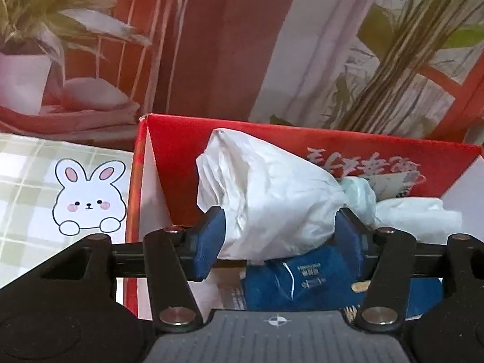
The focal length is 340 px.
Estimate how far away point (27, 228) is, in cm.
21.7
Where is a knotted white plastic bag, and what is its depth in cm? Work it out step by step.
Position in the image: (280, 203)
Opposite edges: (238, 259), (283, 150)
Apparent span = √((283 - 238)² + (259 - 150)²) = 118 px
Physical span ≈ 6.7 cm
Distance = focal length × physical span / apparent span = 340 × 6.7 / 118 = 19.3 cm
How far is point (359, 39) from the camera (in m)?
0.372
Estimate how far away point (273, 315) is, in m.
0.061
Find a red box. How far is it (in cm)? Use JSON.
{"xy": [462, 174], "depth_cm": 28.9}
